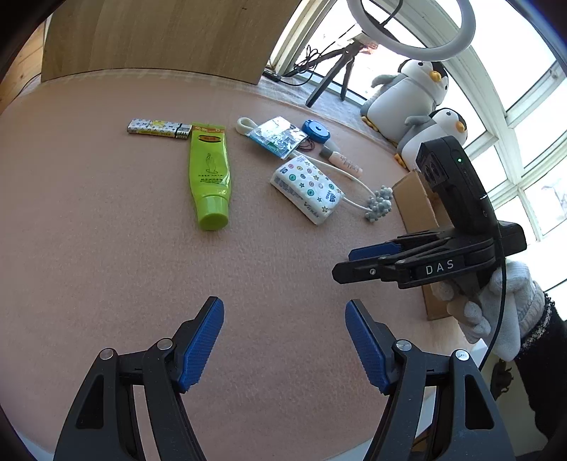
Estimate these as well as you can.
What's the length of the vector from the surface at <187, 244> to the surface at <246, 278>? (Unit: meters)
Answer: about 0.061 m
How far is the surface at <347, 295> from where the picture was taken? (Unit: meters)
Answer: about 0.229 m
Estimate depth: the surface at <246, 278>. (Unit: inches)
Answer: about 7.5 in
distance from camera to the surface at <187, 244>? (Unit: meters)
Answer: about 0.179 m
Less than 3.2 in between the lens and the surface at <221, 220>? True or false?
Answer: false
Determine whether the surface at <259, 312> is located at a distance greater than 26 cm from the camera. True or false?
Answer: false
